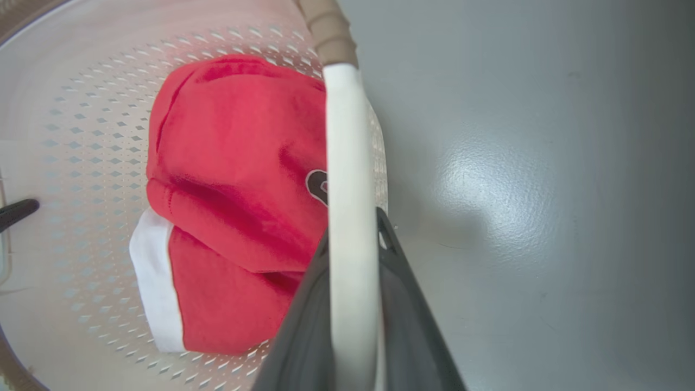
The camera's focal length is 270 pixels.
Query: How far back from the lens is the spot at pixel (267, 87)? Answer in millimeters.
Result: 135 millimetres
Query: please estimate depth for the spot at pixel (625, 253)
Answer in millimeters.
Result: 162 millimetres
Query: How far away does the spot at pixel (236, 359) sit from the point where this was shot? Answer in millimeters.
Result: 182 millimetres
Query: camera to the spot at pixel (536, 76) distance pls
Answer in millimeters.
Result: 174 millimetres
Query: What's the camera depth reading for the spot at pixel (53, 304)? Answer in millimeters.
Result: 190 millimetres
